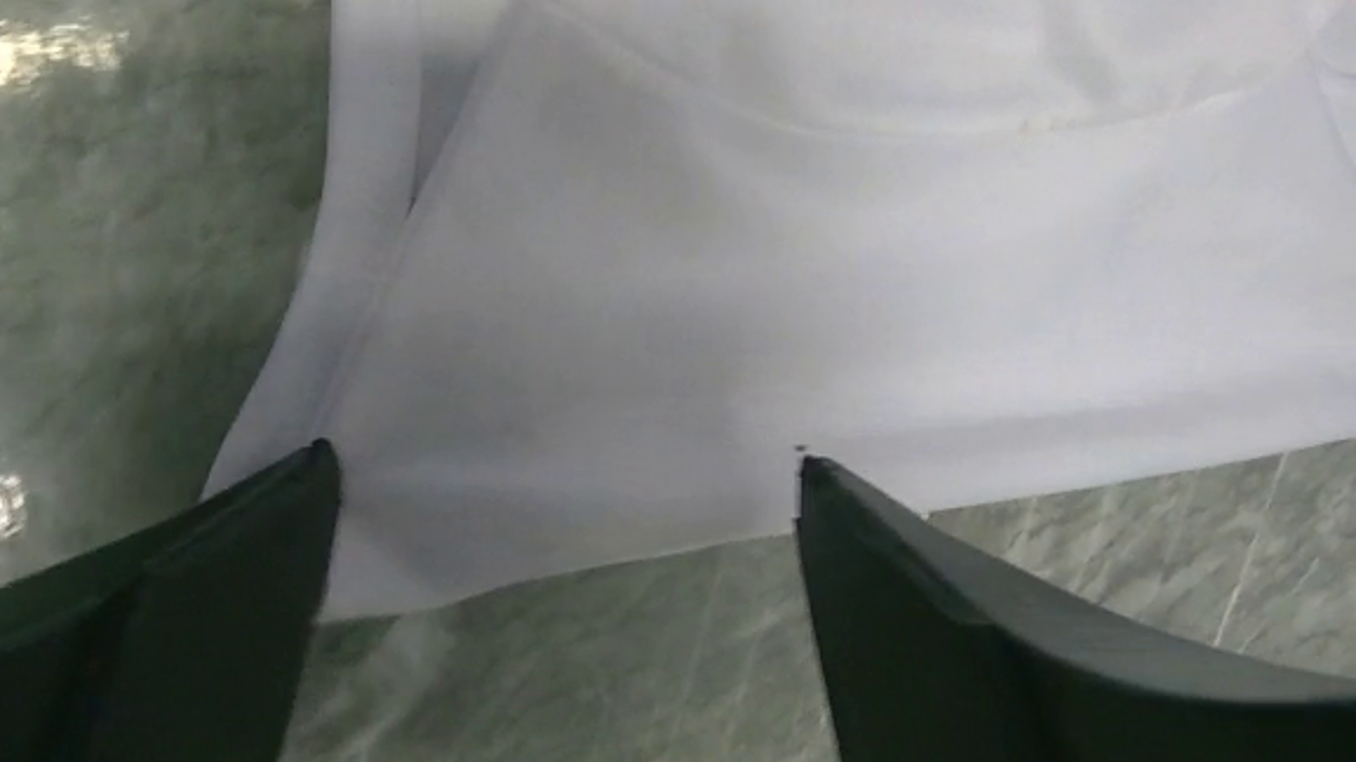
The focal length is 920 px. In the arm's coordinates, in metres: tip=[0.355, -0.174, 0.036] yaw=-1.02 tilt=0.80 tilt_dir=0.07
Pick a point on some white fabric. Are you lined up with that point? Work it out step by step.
White fabric: at (903, 135)
Where the gripper would land if it went straight down: (517, 438)
Error right in the image ≈ 0.084 m
Error up in the image ≈ 0.056 m
Image right, in the arm's axes = (cos(yaw), sin(yaw)) = (cos(-1.02), sin(-1.02)) = (0.523, -0.852)
Image up, in the arm's axes = (-sin(yaw), cos(yaw)) = (0.852, 0.523)
Move = error right * image right + error up * image up = 0.084 * (0.523, -0.852) + 0.056 * (0.852, 0.523) = (0.092, -0.042) m
Goal = tip + move = (0.355, -0.174) + (0.092, -0.042) = (0.447, -0.216) m
Length of the move = sqrt(0.092^2 + (-0.042)^2) = 0.101 m
Lined up (within 0.02 m)? 0.101 >= 0.02, so no
